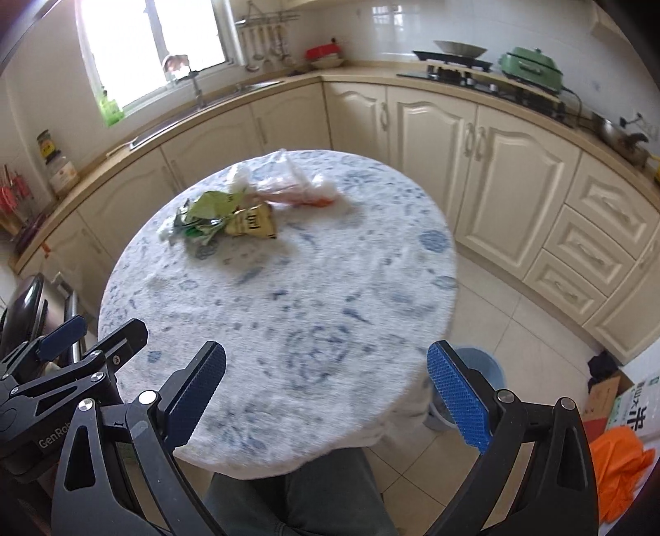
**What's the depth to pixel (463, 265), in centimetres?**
110.1 centimetres.

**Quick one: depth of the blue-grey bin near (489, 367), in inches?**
23.2 inches.

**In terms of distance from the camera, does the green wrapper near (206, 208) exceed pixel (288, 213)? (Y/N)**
N.

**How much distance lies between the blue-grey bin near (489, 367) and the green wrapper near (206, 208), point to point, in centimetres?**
78.7 centimetres.

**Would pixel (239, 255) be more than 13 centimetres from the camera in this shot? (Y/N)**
Y.

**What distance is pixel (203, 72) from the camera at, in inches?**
43.7 inches.

